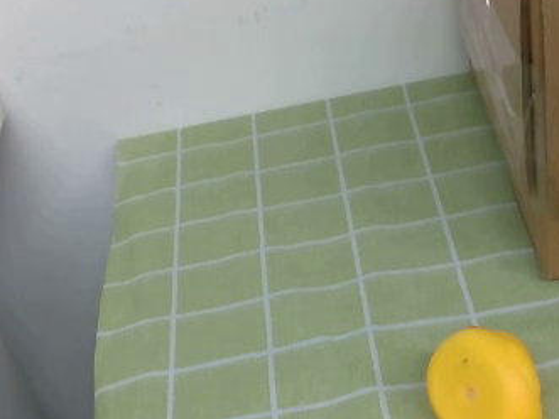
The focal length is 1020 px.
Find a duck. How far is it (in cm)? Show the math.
Position in the image: (485, 391)
Edges: (426, 389), (541, 389)
Size in pixels = 541 − 426 = 115 px
Actual size ≈ 4.8 cm
Distance from the camera = focal length × actual size / size in pixels = 1020 × 4.8 / 115 = 42.6 cm
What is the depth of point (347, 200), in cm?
59.5
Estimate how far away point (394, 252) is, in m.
0.547
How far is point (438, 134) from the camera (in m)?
0.631
